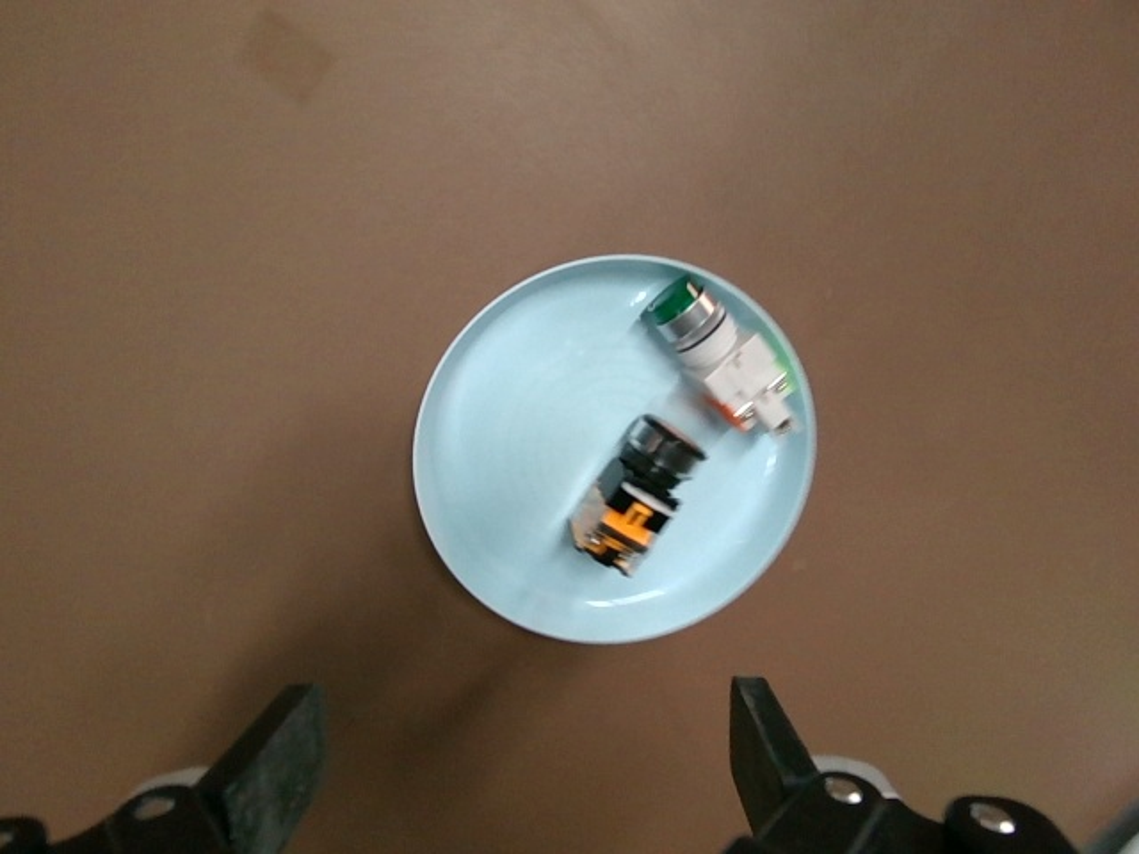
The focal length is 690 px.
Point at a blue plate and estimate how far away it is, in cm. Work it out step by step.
Pixel: (540, 386)
Edges: (415, 449), (814, 449)
Size in pixels = 814 - 415 = 399 px
Actual size ≈ 18.5 cm
Distance = focal length * actual size / size in pixels = 690 * 18.5 / 399 = 32.0 cm
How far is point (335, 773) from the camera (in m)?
0.361
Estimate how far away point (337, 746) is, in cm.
35.6
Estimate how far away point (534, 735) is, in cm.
37.1
